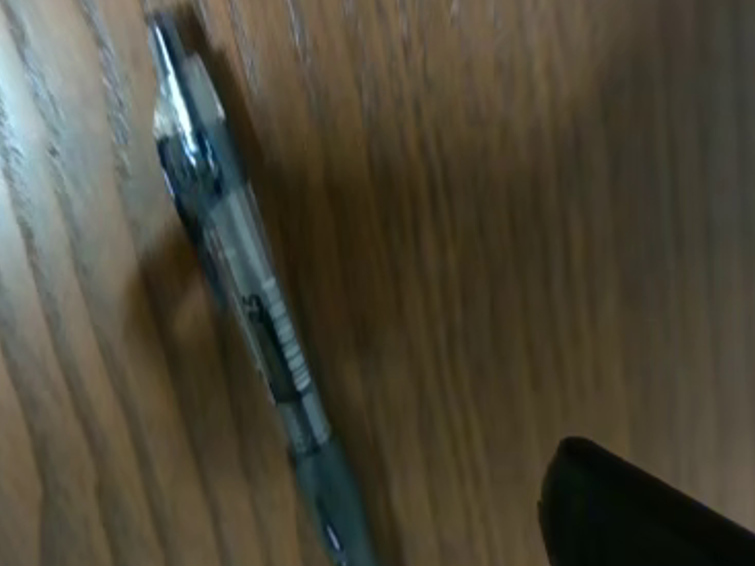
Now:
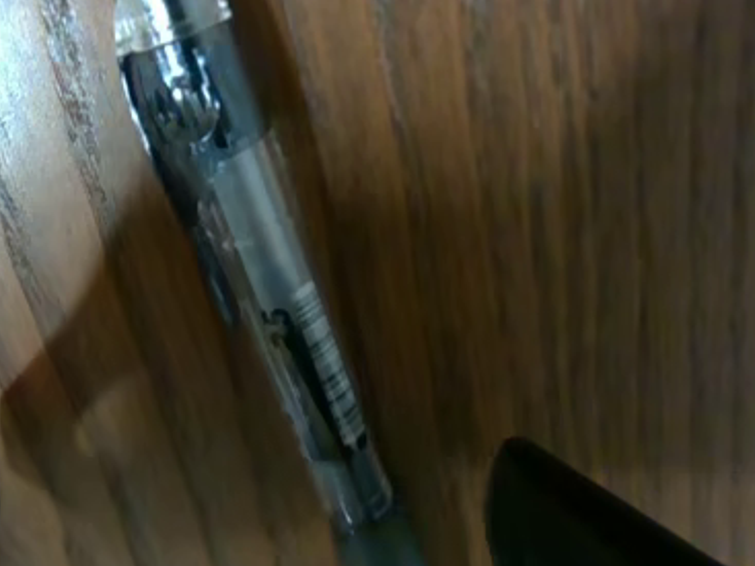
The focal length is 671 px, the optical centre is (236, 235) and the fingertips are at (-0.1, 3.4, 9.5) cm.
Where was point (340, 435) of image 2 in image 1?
[294, 383]
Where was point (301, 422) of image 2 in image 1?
[267, 376]
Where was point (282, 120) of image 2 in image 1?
[254, 173]
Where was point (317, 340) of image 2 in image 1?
[278, 316]
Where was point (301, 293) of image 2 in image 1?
[267, 285]
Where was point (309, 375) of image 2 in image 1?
[273, 340]
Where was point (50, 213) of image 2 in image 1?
[103, 238]
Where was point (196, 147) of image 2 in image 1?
[203, 193]
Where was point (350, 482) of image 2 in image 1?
[301, 417]
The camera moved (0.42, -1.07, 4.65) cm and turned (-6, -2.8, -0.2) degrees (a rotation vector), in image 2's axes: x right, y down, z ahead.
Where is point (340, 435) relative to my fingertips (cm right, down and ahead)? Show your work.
Same point in image 1: (294, 383)
Lens distortion: small
Without the rotation = (294, 383) rotated by (6, 2.8, 0.2) degrees = (326, 312)
Shift in y = 312 - 435 = -123 px
Pixels from centre = 312 - 235 = 77 px
Depth = (focal length · move down - pixels from centre · move ahead) / shift = (671 · (-1.07) - 77 · 4.65) / (-123) = (-717.97 - 358.05) / (-123) = -1076.02 / (-123) = 8.7 cm
Right of the camera = (x - centre x) · depth / focal length = (340 - 236) · 8.7 / 671 = 1.3 cm
Down from the camera = (y - centre y) · depth / focal length = (435 - 235) · 8.7 / 671 = 2.6 cm
From the fingertips = (right, down, depth) - fingertips = (1.3, 2.6, 8.7) - (-0.1, 3.4, 9.5) = (1.4, -0.8, -0.8) cm
Between the fingers? maybe
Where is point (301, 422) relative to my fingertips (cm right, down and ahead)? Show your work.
Same point in image 1: (267, 376)
Lens distortion: small
Without the rotation = (267, 376) rotated by (6, 2.8, 0.2) degrees = (299, 304)
Shift in y = 304 - 422 = -118 px
Pixels from centre = 304 - 235 = 69 px
Depth = (focal length · move down - pixels from centre · move ahead) / shift = (671 · (-1.07) - 69 · 4.65) / (-118) = (-717.97 - 320.85) / (-118) = -1038.82 / (-118) = 8.8 cm
Right of the camera = (x - centre x) · depth / focal length = (301 - 236) · 8.8 / 671 = 0.9 cm
Down from the camera = (y - centre y) · depth / focal length = (422 - 235) · 8.8 / 671 = 2.5 cm
From the fingertips = (right, down, depth) - fingertips = (0.9, 2.5, 8.8) - (-0.1, 3.4, 9.5) = (1.0, -0.9, -0.7) cm
Between the fingers? maybe
